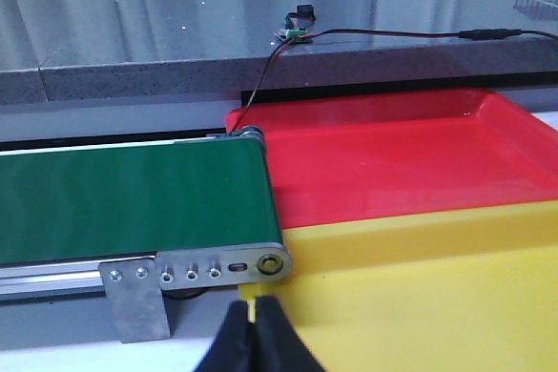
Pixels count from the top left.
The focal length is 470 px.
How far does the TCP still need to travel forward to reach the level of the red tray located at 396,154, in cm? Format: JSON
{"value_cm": 40.7}
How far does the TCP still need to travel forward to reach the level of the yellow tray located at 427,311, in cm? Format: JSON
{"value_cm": 17.8}
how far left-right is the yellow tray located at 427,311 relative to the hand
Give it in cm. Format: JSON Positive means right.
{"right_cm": 11.6}
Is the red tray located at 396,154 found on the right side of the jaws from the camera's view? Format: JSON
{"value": true}
